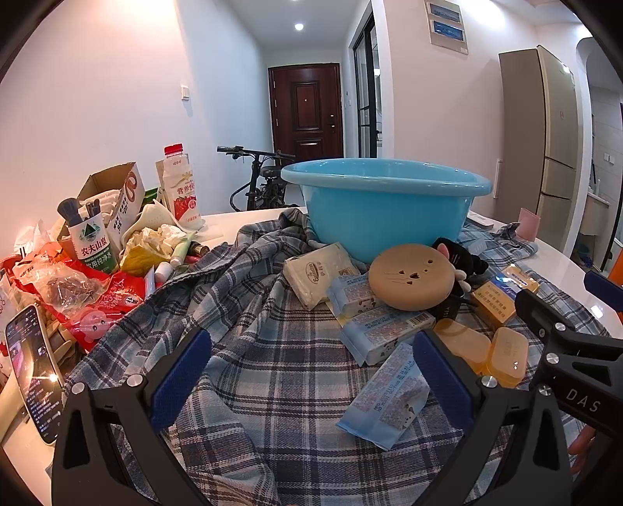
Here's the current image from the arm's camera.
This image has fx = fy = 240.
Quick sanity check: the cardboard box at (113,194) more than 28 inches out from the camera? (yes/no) No
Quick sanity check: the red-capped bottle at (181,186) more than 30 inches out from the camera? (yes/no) No
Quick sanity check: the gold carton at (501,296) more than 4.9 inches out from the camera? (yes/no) Yes
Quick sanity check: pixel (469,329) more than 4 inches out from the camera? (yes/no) Yes
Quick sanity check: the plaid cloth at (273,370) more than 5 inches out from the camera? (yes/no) Yes
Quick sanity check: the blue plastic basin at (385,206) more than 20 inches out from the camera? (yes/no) No
